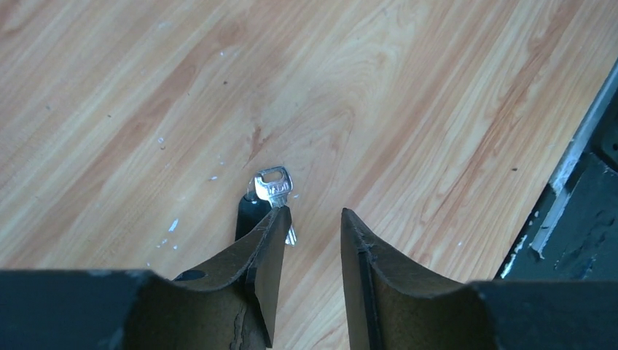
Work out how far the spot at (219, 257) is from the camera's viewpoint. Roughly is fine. Approx. 9 centimetres.
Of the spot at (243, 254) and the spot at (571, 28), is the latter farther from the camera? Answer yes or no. Yes.
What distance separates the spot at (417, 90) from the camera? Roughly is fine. Approx. 24 centimetres.
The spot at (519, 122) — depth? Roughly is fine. Approx. 25 centimetres.
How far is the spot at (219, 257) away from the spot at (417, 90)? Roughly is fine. Approx. 20 centimetres.
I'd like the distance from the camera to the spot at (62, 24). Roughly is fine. Approx. 19 centimetres.
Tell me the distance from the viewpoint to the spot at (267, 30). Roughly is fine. Approx. 22 centimetres.
